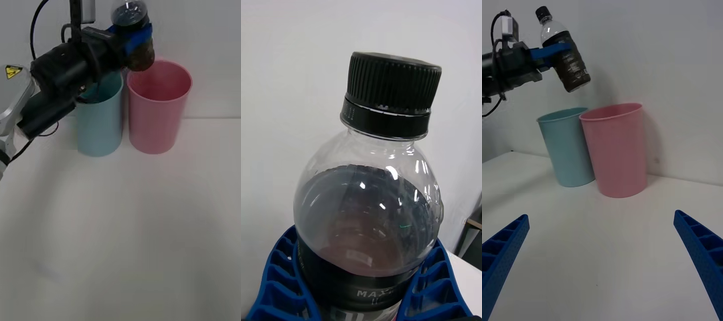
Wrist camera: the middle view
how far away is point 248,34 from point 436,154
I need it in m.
I'd say 0.425 m.
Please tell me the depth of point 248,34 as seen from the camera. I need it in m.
Somewhere near 0.156 m.
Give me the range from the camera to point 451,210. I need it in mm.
It's 703 mm away.
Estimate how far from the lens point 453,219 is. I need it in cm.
It's roughly 76.7 cm from the lens.
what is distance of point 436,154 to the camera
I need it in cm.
The depth is 47.3 cm.
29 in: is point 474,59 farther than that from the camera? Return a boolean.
false
